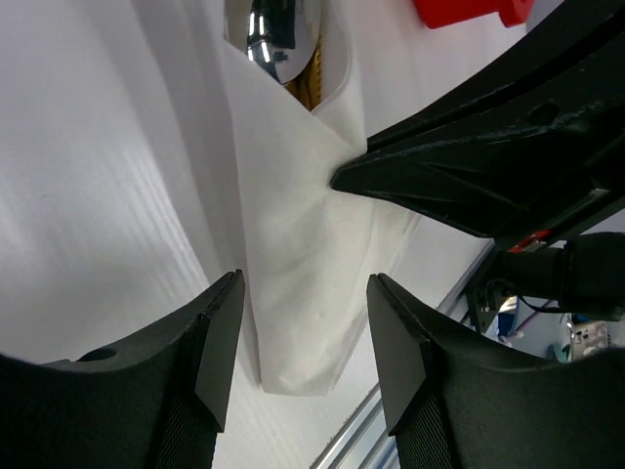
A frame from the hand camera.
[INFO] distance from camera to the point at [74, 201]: 0.150 m.
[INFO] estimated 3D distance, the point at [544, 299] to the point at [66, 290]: 0.508 m.
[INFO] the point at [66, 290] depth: 0.150 m.
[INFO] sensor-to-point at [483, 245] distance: 0.452 m.
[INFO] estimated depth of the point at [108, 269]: 0.160 m.
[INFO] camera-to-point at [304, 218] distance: 0.170 m.
